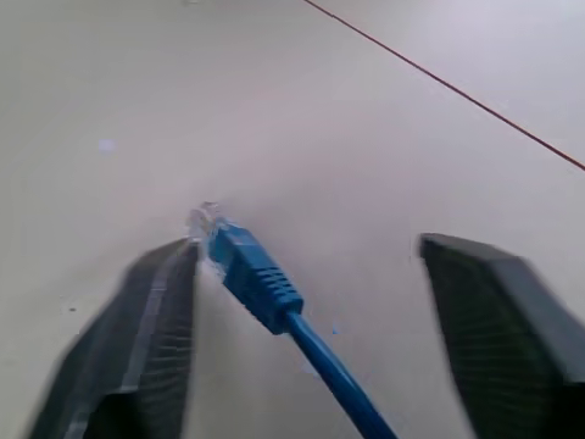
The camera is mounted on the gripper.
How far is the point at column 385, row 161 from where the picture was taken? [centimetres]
The point at column 385, row 161 sits about 15.1 cm away.

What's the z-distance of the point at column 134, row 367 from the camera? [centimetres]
Approximately 5.9 cm.

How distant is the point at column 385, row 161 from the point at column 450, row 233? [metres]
Looks like 0.031 m.

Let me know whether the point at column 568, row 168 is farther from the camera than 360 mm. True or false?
False.

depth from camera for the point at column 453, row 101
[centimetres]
17.0 cm, roughly.

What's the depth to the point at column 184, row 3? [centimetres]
Its depth is about 19.8 cm.

